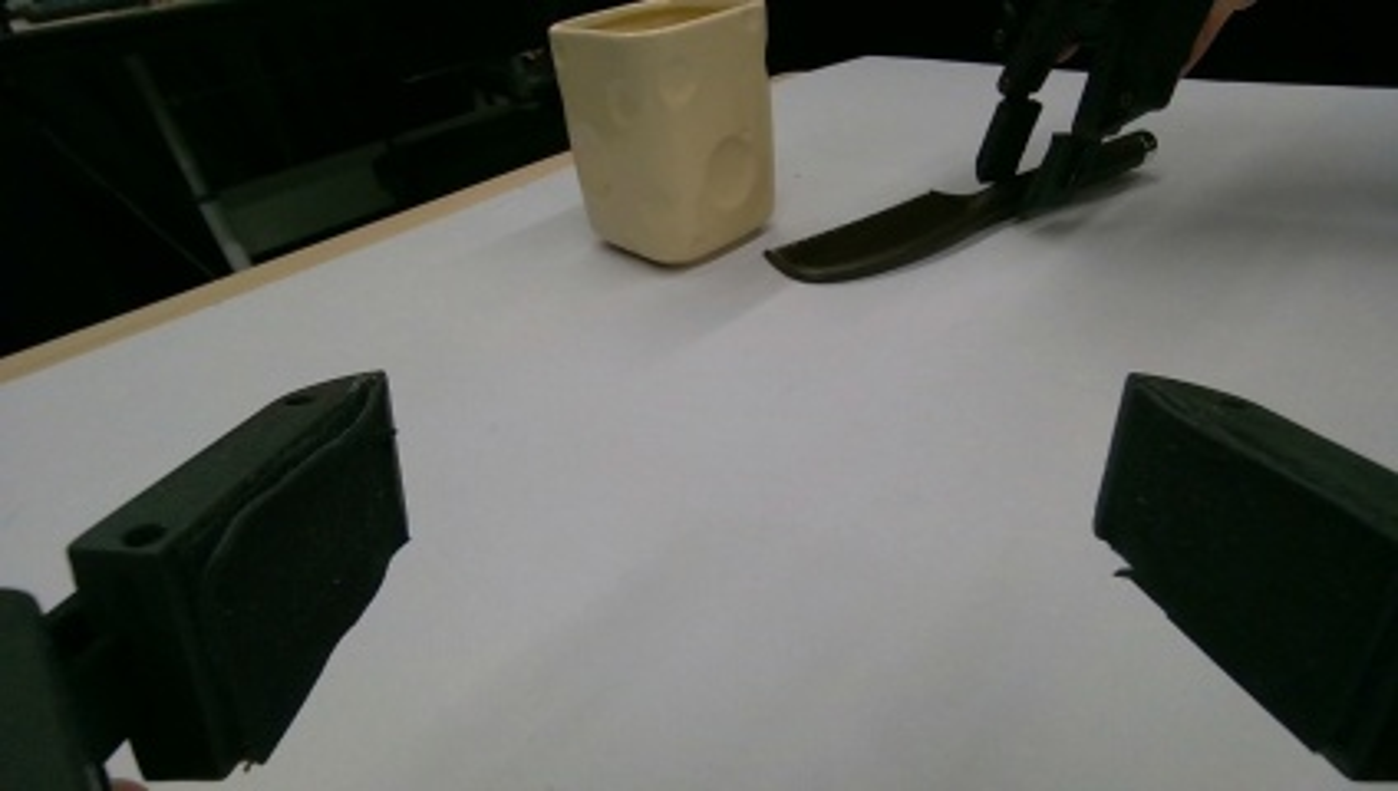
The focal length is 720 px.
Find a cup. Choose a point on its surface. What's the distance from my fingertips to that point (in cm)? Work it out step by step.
Where the fingertips would meet: pixel (763, 408), depth ≈ 11.2 cm
Cup: pixel (657, 57), depth ≈ 30.1 cm
Forward = object depth - fingertip depth = 30.1 - 11.2 = 18.9 cm
Right of the fingertips ≈ -2.7 cm
Down from the fingertips ≈ -14.5 cm
Distance = sqrt(forward^2 + right^2 + down^2) = sqrt(18.9^2 + (-2.7)^2 + (-14.5)^2) = 24.0 cm
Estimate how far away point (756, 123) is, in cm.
34.4
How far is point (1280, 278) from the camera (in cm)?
29.9
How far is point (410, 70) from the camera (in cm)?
151.5
